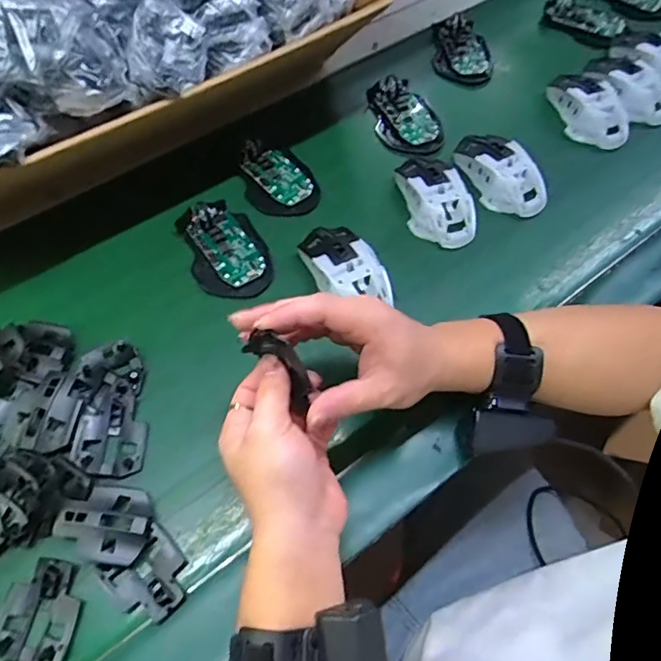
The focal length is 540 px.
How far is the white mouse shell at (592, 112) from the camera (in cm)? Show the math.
Endpoints: (550, 105), (623, 105)
Physical span ≈ 8.3 cm
Apparent span = 623 − 550 = 73 px
Distance from the camera = focal length × physical span / apparent span = 540 × 8.3 / 73 = 61.4 cm
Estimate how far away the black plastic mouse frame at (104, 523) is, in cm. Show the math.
Endpoints: (53, 525), (148, 525)
Physical span ≈ 7.0 cm
Apparent span = 148 − 53 = 95 px
Distance from the camera = focal length × physical span / apparent span = 540 × 7.0 / 95 = 39.8 cm
